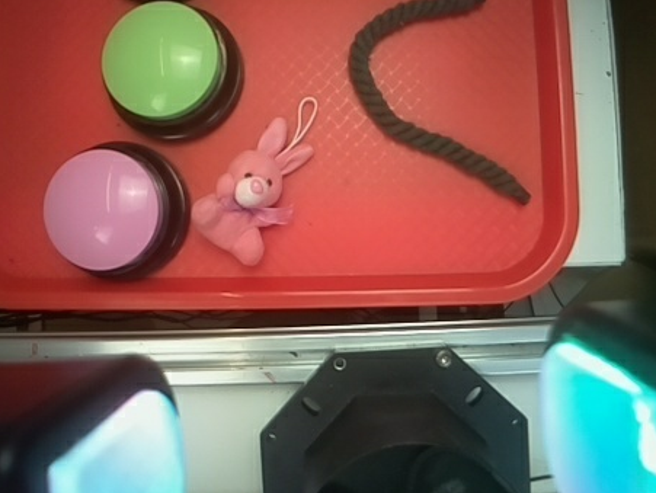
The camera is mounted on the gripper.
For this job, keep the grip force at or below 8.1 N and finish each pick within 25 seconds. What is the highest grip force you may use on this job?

8.1 N

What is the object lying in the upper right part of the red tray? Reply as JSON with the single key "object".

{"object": "dark rope"}

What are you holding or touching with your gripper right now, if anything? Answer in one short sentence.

I am not holding or touching anything.

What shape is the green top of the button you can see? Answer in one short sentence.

The green top is round.

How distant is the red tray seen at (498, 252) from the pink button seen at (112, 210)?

I'd say 23.7 cm.

